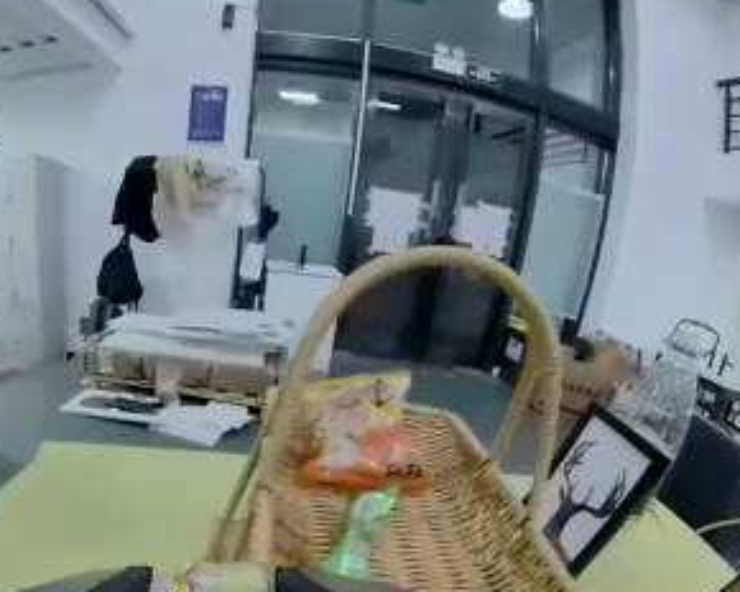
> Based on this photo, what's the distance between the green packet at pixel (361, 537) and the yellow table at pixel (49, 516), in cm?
Around 40.0 cm
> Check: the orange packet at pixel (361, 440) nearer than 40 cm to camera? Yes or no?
Yes
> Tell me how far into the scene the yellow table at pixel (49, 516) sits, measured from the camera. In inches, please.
Around 11.5 in
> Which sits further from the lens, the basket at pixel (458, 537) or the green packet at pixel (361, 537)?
The basket
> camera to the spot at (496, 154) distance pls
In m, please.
Around 3.687 m
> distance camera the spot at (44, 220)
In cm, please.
Around 229.7 cm
